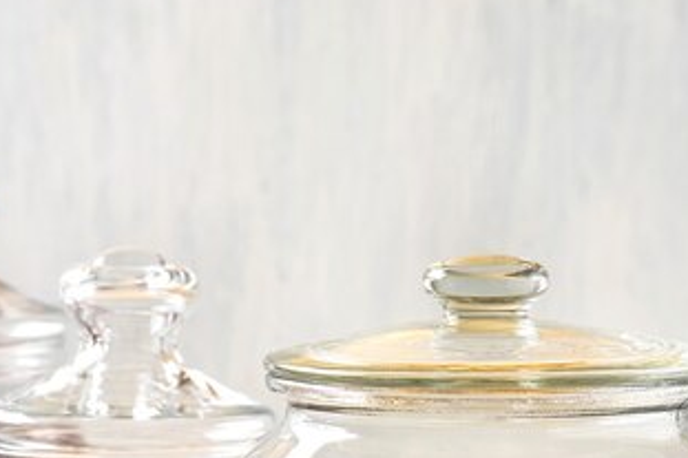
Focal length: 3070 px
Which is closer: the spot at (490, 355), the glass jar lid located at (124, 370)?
The spot at (490, 355).
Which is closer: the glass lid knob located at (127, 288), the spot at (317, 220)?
The glass lid knob located at (127, 288).
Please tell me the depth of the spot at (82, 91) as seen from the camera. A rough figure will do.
About 135cm.
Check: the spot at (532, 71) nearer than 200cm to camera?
Yes.
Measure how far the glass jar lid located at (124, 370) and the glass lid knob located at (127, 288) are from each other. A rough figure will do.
About 3cm.
